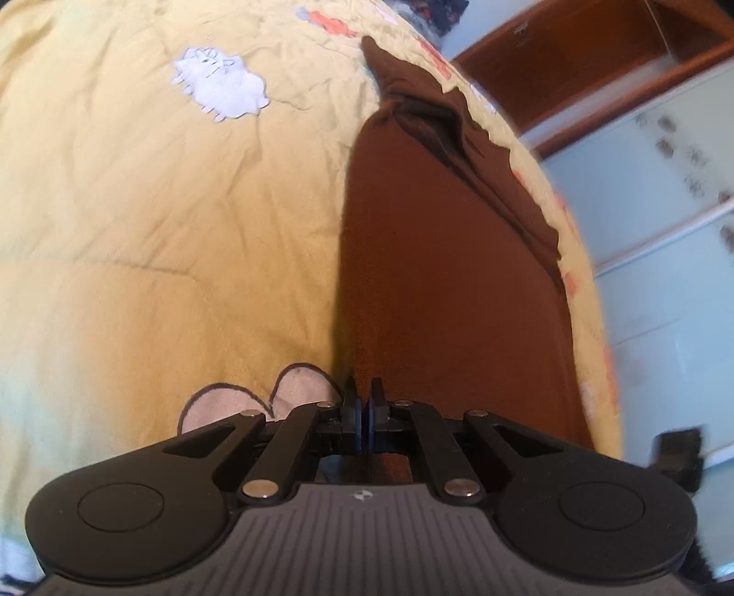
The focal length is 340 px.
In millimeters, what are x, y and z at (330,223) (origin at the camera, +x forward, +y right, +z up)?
(175, -17, 43)

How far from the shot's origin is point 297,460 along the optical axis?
0.070 metres

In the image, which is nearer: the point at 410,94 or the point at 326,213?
the point at 326,213

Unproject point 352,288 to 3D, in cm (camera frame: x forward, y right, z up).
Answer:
(16.7, -0.5, 0.8)

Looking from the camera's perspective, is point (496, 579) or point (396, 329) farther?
point (396, 329)

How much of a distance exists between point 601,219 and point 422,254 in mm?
1320

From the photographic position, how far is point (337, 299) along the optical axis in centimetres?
16.4

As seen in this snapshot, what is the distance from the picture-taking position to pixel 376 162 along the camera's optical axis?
8.30 inches

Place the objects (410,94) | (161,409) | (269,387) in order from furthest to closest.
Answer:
(410,94), (269,387), (161,409)

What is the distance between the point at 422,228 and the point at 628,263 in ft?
3.699

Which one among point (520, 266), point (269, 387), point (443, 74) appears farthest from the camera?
point (443, 74)

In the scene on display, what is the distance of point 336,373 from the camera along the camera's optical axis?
0.497ft

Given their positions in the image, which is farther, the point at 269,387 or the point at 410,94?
the point at 410,94

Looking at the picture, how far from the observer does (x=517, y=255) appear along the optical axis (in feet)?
1.075

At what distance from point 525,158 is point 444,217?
0.545 metres

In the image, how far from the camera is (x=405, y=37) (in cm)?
40.7

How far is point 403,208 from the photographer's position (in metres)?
0.210

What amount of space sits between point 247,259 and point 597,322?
692 millimetres

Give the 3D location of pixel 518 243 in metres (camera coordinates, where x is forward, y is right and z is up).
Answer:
(0.344, 0.171, 0.068)

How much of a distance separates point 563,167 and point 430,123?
148.9 cm

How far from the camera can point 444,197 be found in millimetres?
257

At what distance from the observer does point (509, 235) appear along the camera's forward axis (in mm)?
333

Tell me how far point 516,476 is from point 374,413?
0.178ft
